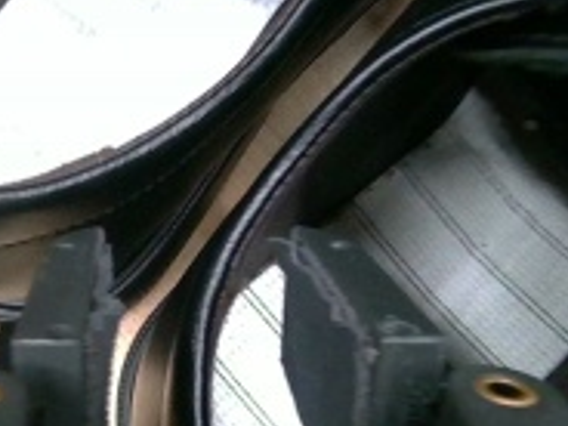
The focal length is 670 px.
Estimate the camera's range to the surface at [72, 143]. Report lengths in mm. 158 mm
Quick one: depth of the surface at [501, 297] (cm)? 18.7 cm
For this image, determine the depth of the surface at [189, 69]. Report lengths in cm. 16.6 cm
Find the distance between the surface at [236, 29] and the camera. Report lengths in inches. 6.7 in
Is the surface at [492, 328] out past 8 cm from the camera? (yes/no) Yes
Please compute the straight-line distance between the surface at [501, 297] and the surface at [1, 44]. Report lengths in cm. 14.2 cm
